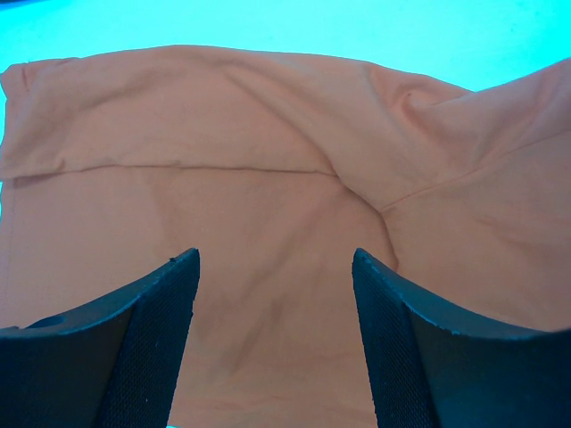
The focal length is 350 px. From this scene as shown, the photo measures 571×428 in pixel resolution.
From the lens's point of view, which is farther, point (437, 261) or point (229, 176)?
point (229, 176)

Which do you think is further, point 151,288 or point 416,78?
point 416,78

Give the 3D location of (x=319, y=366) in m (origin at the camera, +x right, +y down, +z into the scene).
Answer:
(0.022, 0.114, 0.264)

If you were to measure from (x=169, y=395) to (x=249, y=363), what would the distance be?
0.176 metres

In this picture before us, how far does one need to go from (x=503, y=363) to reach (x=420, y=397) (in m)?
0.034

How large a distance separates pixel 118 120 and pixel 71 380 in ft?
0.966

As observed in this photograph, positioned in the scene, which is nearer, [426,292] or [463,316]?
[463,316]

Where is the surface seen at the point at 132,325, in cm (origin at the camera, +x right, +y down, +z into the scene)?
(-3.8, 2.6, 8.3)

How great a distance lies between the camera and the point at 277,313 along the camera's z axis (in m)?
0.273

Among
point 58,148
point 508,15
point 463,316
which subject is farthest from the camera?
point 58,148

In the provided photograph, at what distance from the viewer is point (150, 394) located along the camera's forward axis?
0.095 metres

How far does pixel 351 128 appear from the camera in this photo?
26.1 cm

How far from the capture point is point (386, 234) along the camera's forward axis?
0.258m

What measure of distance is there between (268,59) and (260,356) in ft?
0.780

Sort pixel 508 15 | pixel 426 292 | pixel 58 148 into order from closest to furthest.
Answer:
1. pixel 426 292
2. pixel 508 15
3. pixel 58 148

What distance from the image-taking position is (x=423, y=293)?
97 mm

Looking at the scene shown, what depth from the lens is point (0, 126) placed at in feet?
1.136

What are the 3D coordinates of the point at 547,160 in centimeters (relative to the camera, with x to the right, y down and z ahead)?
(17.2, -3.8, 23.1)

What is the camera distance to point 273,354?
27.2 centimetres

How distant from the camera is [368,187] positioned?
243 mm

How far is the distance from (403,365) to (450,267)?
183 millimetres

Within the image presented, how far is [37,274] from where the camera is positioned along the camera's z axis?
12.83 inches
